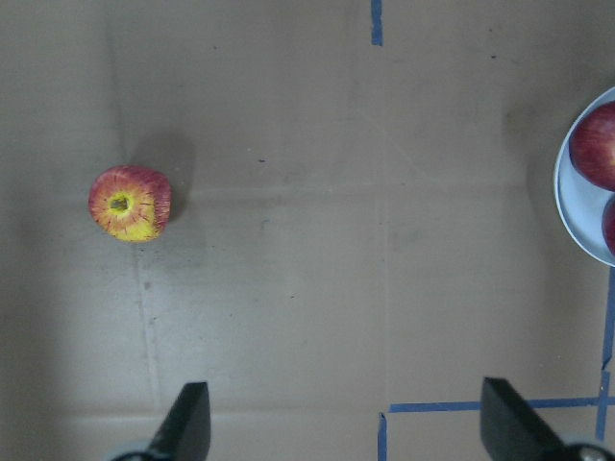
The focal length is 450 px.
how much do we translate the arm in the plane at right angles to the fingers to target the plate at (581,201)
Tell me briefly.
I'd say 24.7 centimetres to the right and 5.9 centimetres up.
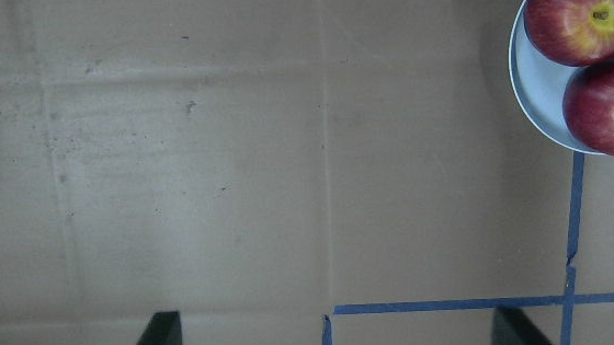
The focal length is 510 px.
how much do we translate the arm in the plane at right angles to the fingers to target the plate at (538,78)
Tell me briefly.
I'd say 19.5 centimetres to the right and 8.1 centimetres up.
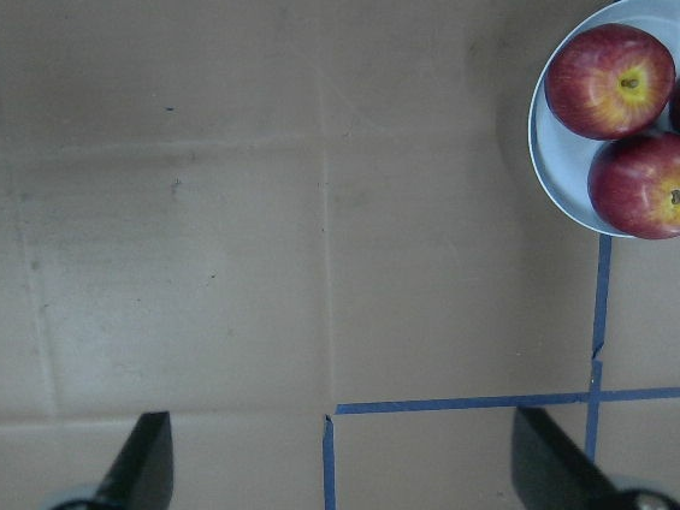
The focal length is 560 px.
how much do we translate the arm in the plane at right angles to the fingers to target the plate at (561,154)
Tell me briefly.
I'd say 19.1 centimetres to the right and 8.2 centimetres up.
